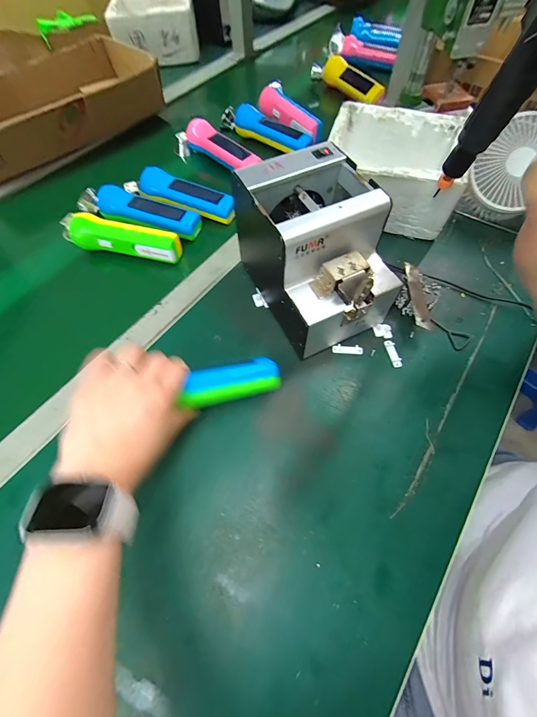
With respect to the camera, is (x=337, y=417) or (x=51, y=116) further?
(x=51, y=116)

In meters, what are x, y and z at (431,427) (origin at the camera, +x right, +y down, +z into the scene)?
(0.182, 0.077, 0.345)

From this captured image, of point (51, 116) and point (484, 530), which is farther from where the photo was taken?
point (51, 116)

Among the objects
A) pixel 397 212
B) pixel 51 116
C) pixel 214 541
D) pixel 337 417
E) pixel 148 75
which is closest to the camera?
pixel 214 541

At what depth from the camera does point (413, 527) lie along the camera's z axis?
0.30m

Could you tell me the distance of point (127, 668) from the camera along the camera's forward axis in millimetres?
263

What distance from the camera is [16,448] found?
1.123 ft

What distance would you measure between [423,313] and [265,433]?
241 millimetres

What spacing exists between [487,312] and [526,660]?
14.34 inches

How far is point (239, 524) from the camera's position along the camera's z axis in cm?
30.9

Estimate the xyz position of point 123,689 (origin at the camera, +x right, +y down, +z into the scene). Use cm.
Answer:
(-11.6, 26.6, 25.6)

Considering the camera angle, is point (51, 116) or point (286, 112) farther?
point (286, 112)

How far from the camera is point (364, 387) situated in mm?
370

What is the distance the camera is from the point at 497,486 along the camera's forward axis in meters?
0.36

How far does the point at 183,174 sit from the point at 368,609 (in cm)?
74.4

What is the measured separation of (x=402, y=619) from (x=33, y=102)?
3.473 ft

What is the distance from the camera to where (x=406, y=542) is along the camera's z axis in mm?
296

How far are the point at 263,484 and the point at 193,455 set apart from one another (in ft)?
0.26

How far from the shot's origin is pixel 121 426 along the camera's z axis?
0.25 m

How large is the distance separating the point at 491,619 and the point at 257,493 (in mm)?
198

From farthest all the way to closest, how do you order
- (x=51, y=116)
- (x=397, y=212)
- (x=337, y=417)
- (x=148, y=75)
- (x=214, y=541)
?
1. (x=148, y=75)
2. (x=51, y=116)
3. (x=397, y=212)
4. (x=337, y=417)
5. (x=214, y=541)

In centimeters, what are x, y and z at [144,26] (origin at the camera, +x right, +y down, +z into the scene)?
(-27.6, -73.8, 68.1)

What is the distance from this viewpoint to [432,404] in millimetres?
358
